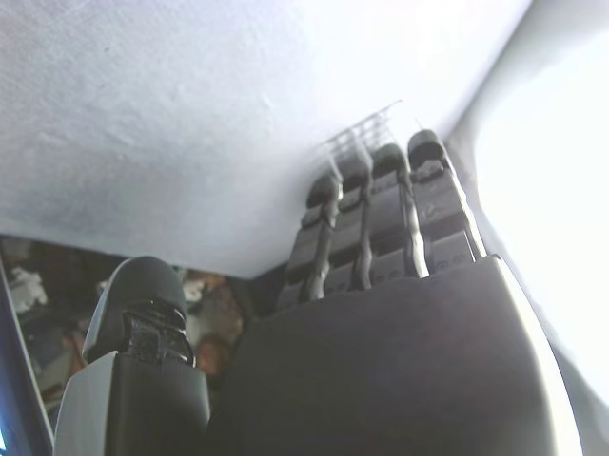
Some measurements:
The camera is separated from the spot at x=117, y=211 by 14 inches.
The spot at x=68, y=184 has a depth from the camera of 11 inches.
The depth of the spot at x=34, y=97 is 8 inches.
